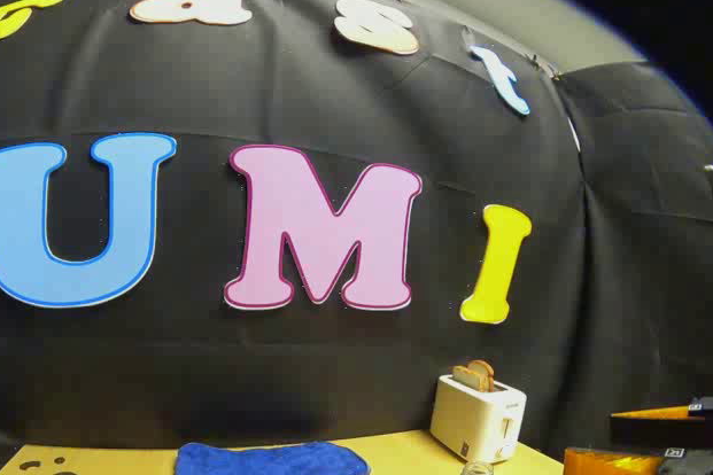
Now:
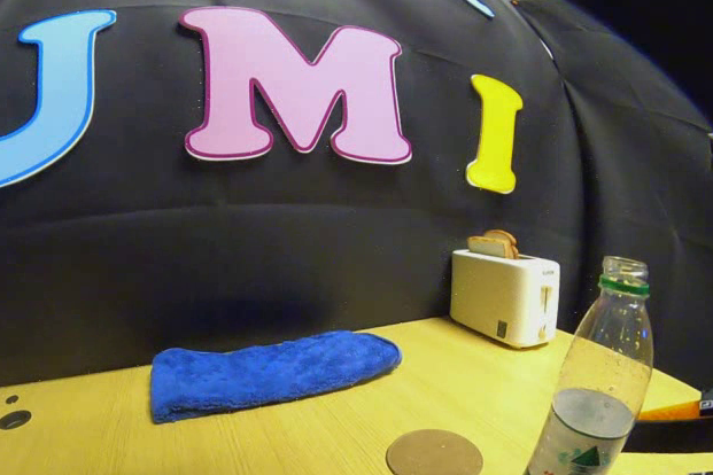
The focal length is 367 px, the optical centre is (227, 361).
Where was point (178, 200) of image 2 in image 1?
[214, 334]
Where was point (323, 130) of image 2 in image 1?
[336, 282]
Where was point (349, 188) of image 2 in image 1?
[352, 329]
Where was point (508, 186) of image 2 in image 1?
[499, 317]
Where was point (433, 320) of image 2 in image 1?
[413, 433]
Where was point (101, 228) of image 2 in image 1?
[152, 349]
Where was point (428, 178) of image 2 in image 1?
[425, 315]
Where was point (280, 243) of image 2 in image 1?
[289, 372]
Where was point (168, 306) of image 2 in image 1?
[195, 411]
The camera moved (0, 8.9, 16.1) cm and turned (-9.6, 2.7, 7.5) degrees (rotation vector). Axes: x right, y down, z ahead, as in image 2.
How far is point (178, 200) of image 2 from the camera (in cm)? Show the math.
Match in image 1: (214, 334)
Lens distortion: too large to triangulate
Estimated depth ≈ 42.5 cm
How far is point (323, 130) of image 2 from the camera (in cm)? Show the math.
Match in image 1: (336, 282)
Lens distortion: too large to triangulate
Estimated depth ≈ 40.4 cm
